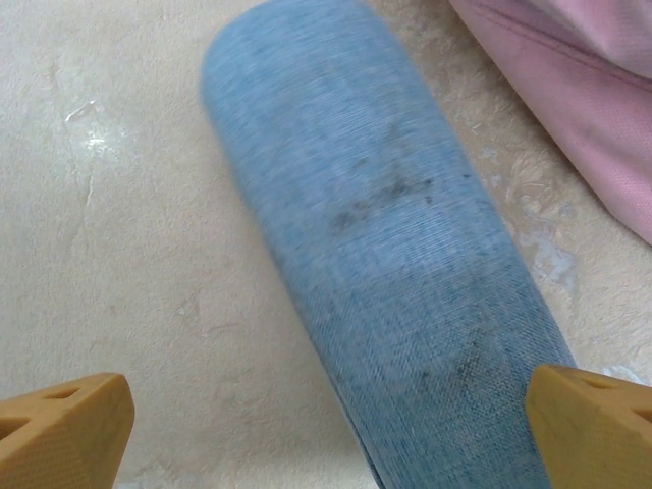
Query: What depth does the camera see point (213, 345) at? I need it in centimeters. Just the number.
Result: 13.5
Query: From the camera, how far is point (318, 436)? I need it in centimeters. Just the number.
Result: 12.7
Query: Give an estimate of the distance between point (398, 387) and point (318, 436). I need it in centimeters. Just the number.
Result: 4.3
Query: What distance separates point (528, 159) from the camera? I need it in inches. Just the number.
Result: 5.4
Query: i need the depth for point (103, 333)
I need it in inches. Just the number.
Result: 5.4
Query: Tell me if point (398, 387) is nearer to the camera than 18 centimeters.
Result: Yes.
